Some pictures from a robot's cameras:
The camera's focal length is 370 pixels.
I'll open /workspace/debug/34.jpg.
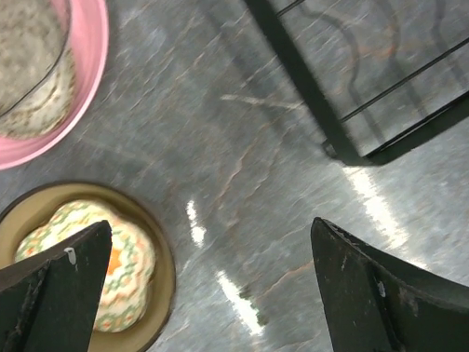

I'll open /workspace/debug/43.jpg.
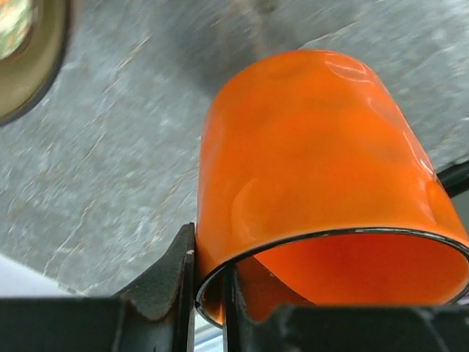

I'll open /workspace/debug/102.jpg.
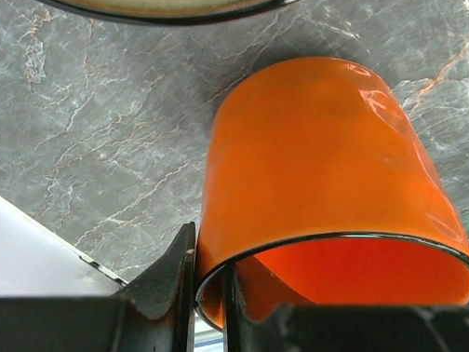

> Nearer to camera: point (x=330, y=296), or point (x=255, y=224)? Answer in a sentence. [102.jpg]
Between point (x=330, y=296) and point (x=255, y=224), the one more in the foreground is point (x=255, y=224).
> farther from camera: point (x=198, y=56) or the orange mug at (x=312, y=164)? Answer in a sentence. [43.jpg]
Looking at point (x=198, y=56) and the orange mug at (x=312, y=164), the one further back is point (x=198, y=56).
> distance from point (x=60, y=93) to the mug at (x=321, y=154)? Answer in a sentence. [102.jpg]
Point (x=60, y=93) and the mug at (x=321, y=154) sit about 4.9 inches from each other.
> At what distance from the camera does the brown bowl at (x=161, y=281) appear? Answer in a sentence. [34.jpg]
The depth of the brown bowl at (x=161, y=281) is 9.5 inches.
